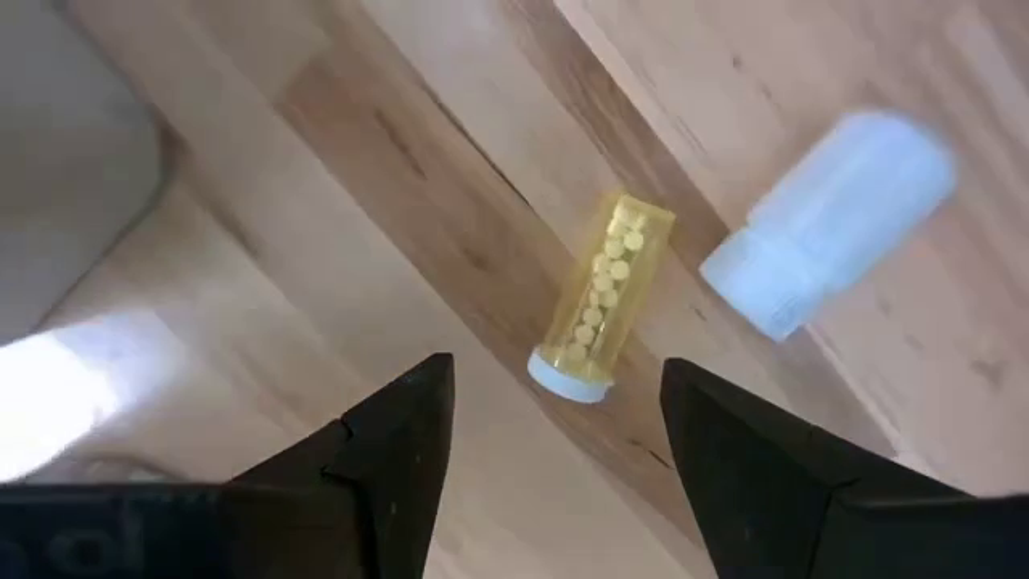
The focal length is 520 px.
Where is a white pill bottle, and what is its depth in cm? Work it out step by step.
Pixel: (828, 217)
Opposite edges: (786, 174), (875, 264)
Span in pixels = √((875 − 786)² + (264 − 174)²) = 127 px
Real span ≈ 3.8 cm
Distance = focal length × real span ÷ span in pixels = 520 × 3.8 ÷ 127 = 15.6 cm
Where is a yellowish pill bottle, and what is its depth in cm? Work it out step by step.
Pixel: (603, 298)
Opposite edges: (560, 394), (649, 203)
Span in pixels = √((649 − 560)² + (394 − 203)²) = 211 px
Real span ≈ 7.0 cm
Distance = focal length × real span ÷ span in pixels = 520 × 7.0 ÷ 211 = 17.3 cm
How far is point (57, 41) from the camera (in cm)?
15.6
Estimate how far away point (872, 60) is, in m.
0.16
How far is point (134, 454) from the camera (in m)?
0.22
